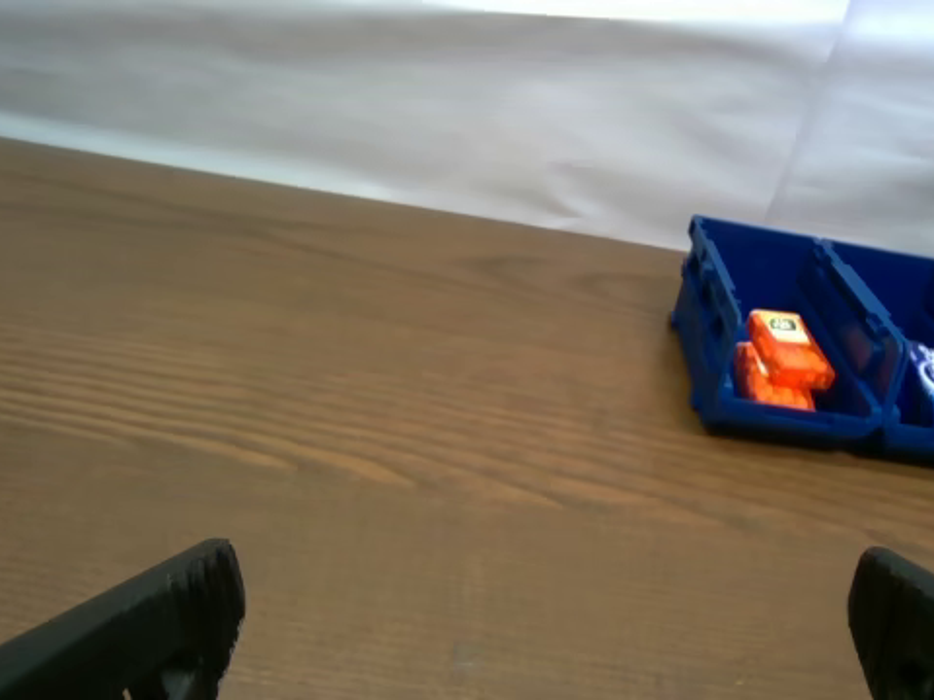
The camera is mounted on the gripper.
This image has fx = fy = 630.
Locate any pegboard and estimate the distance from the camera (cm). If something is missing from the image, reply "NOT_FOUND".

NOT_FOUND

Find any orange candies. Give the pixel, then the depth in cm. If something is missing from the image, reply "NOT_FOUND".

column 783, row 360, 38cm

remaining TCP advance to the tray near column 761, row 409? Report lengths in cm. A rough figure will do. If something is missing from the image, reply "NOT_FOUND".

approx. 25cm

